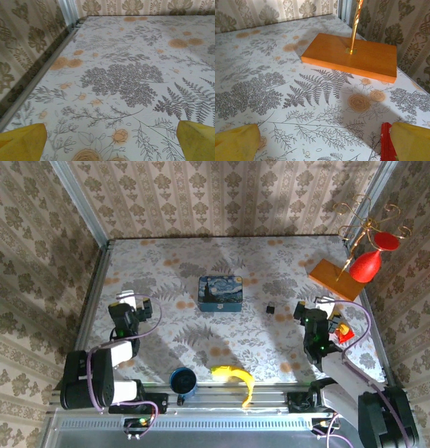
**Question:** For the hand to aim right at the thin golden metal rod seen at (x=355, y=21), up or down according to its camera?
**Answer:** up

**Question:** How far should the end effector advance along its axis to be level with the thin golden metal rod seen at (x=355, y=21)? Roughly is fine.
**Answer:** 23 centimeters

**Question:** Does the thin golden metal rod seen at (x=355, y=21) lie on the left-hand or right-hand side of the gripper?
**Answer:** right

